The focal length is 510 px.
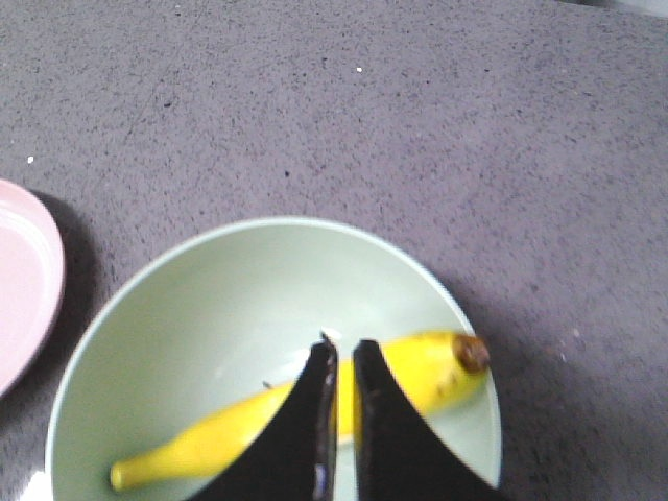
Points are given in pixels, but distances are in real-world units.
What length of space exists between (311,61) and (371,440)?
408mm

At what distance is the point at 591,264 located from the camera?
13.45 inches

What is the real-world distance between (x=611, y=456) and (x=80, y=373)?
0.285 metres

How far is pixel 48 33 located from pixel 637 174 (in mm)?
518

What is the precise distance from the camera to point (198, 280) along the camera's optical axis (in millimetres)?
278

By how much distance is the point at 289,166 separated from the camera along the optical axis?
1.290 feet

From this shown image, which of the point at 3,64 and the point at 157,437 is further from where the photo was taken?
the point at 3,64

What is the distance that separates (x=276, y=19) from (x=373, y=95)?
5.03 inches

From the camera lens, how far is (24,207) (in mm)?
371

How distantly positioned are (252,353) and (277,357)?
0.051 ft

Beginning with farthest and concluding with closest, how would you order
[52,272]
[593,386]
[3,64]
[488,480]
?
[3,64] → [52,272] → [593,386] → [488,480]

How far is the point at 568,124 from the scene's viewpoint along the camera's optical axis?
1.290 feet

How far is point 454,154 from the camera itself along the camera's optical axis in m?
0.388

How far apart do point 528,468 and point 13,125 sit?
0.464m

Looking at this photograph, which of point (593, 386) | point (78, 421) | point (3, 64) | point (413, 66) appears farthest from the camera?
point (3, 64)

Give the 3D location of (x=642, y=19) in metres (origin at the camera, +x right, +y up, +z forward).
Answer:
(0.258, 0.187, 0.436)

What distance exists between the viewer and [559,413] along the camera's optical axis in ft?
0.990

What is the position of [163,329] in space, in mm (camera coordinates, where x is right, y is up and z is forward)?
(-95, -49, 280)

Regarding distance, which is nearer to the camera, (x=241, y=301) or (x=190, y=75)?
(x=241, y=301)

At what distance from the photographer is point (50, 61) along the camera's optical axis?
0.465 m

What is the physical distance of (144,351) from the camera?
0.274 metres

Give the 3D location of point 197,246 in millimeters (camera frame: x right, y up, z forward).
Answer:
(-72, -4, 264)

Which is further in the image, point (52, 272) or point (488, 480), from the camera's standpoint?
point (52, 272)
